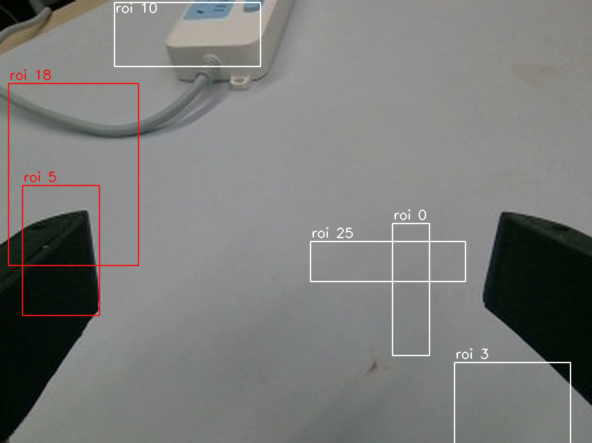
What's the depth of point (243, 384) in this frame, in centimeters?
15.5 centimeters.

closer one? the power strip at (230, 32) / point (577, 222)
Point (577, 222).

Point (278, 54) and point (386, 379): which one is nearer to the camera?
Point (386, 379).

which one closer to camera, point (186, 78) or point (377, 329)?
Point (377, 329).

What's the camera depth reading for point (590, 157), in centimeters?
20.6 centimeters.

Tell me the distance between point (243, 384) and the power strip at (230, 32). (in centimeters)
22.0 centimeters.

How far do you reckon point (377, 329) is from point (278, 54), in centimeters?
21.4 centimeters.

